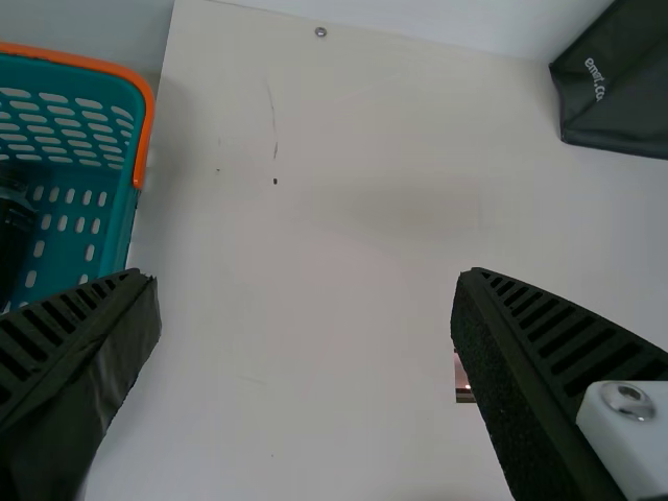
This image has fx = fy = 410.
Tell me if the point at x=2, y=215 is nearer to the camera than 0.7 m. Yes
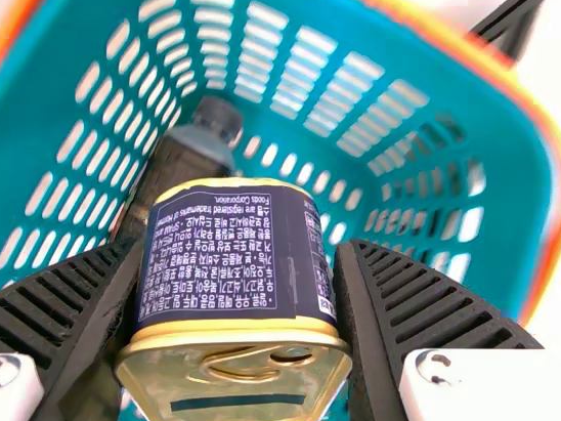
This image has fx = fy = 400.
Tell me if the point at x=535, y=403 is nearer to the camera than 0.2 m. Yes
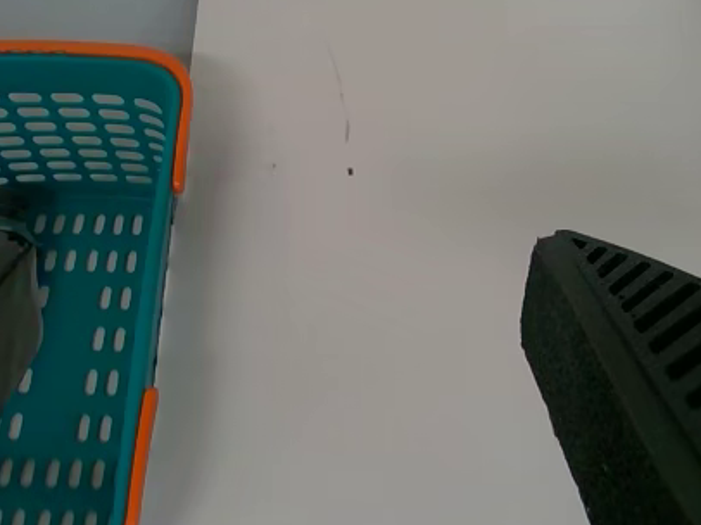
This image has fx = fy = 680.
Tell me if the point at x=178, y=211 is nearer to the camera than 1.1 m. Yes
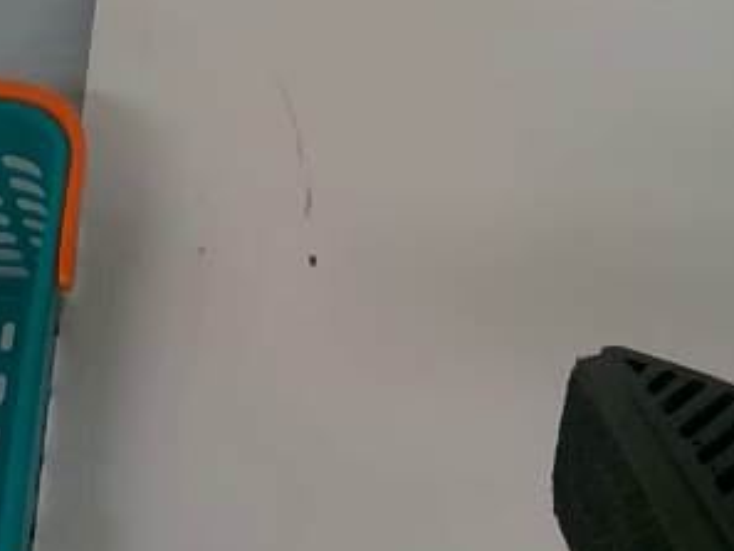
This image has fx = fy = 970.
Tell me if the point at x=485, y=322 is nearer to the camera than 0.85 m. Yes
